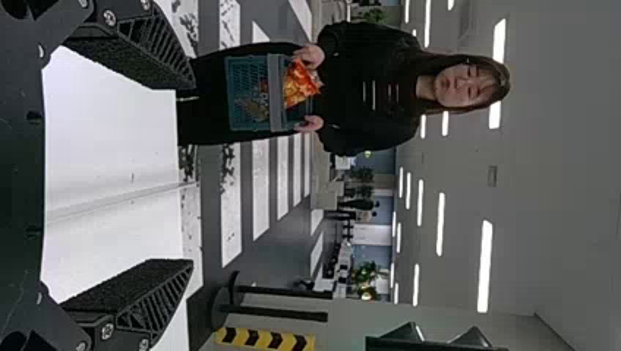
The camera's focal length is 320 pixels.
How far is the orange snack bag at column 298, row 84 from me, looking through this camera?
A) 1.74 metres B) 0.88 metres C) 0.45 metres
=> B) 0.88 metres
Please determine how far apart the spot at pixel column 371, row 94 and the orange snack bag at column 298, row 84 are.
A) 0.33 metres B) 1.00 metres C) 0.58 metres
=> A) 0.33 metres
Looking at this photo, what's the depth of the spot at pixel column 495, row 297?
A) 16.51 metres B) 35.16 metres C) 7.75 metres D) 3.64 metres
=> D) 3.64 metres
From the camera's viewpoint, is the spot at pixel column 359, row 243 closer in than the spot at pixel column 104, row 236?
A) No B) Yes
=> A) No
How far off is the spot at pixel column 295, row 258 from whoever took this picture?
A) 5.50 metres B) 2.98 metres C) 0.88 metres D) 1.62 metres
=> A) 5.50 metres
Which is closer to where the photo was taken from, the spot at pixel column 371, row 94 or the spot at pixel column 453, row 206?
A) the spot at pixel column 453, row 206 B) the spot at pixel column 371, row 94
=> B) the spot at pixel column 371, row 94
